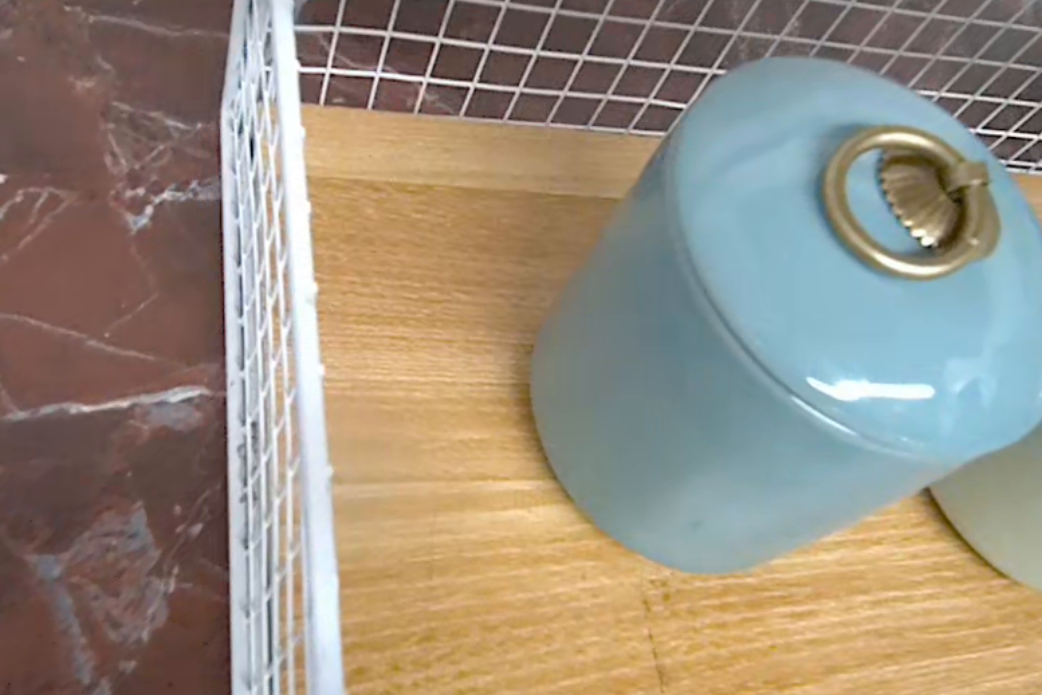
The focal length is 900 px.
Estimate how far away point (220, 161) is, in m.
0.23
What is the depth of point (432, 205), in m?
0.23
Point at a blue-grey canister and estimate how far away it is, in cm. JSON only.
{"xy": [802, 337], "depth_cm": 13.4}
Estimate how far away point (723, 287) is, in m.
0.14
